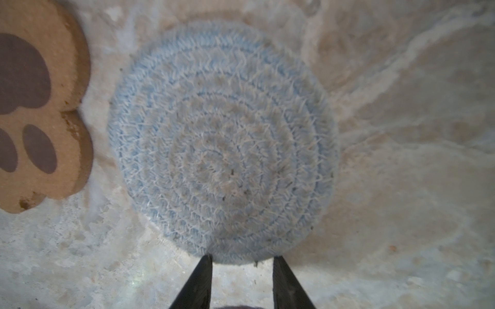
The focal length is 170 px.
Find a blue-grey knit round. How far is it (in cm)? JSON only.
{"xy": [222, 128], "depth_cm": 8.2}
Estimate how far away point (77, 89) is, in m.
0.09
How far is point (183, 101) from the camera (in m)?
0.08
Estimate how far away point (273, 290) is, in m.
0.09
